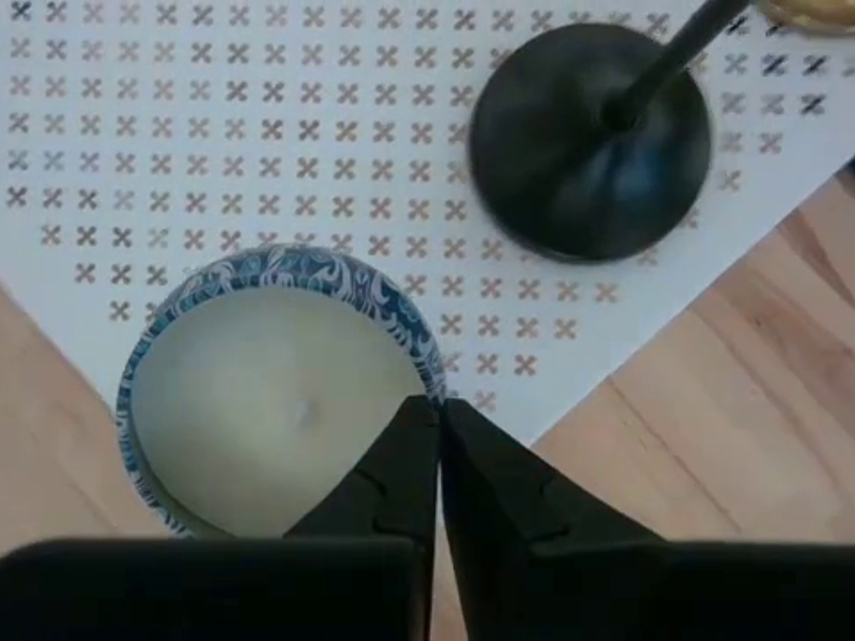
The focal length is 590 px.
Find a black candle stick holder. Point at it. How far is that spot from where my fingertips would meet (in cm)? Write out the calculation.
Where the fingertips would meet: at (438, 421), depth ≈ 10.9 cm
Black candle stick holder: at (589, 131), depth ≈ 14.7 cm
Ahead = object depth - fingertip depth = 14.7 - 10.9 = 3.8 cm
Right of the fingertips ≈ 4.2 cm
Down from the fingertips ≈ -6.7 cm
Total distance = √(ahead² + right² + down²) = √(3.8² + 4.2² + (-6.7)²) = 8.8 cm
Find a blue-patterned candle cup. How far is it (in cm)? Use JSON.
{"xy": [284, 352], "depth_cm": 11.3}
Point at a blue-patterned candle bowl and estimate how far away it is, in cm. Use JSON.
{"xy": [320, 272], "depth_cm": 10.8}
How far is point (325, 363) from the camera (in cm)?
11.3
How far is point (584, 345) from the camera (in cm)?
17.2
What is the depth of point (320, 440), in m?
0.12
